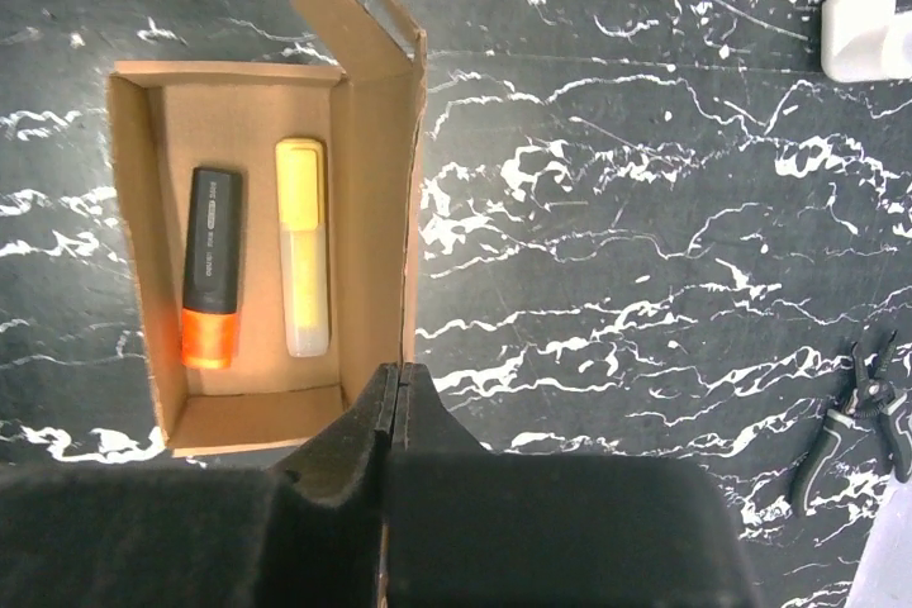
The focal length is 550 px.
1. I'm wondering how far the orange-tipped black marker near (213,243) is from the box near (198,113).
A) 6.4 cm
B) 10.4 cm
A)
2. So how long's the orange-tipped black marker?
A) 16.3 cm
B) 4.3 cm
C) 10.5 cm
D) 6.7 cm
C)
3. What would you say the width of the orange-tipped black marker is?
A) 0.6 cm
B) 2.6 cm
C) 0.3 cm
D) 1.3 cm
B)
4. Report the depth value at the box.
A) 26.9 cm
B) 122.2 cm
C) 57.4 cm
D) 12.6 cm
A)
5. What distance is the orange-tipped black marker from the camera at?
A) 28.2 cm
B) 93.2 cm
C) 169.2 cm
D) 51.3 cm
A)
